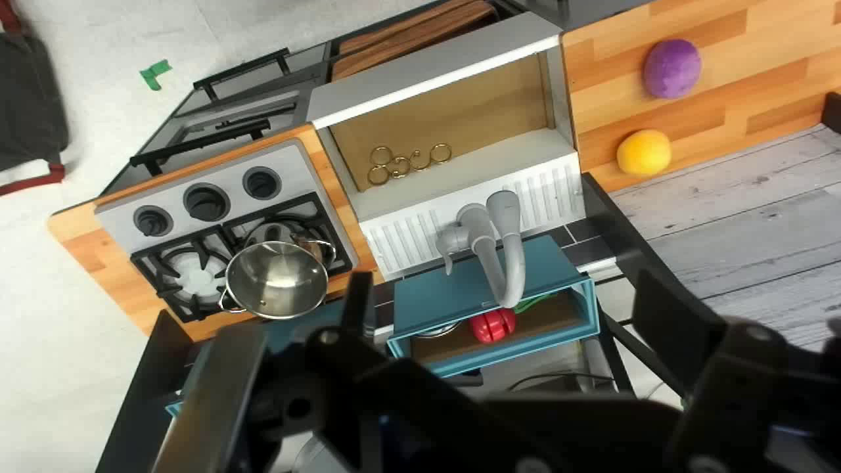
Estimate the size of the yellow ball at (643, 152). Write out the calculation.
Real span ~ 6.4 cm
Endpoints: (636, 131), (651, 176)
Span in pixels = sqrt((651 - 636)**2 + (176 - 131)**2) = 47 px
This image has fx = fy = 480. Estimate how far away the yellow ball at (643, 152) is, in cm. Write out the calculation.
Distance = focal length * real span / span in pixels = 480 * 6.4 / 47 = 65.4 cm
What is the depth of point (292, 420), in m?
0.114
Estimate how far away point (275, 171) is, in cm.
62.1
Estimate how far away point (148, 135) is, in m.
1.186
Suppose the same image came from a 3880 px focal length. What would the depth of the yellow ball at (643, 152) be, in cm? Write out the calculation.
Distance = focal length * real span / span in pixels = 3880 * 6.4 / 47 = 528.3 cm
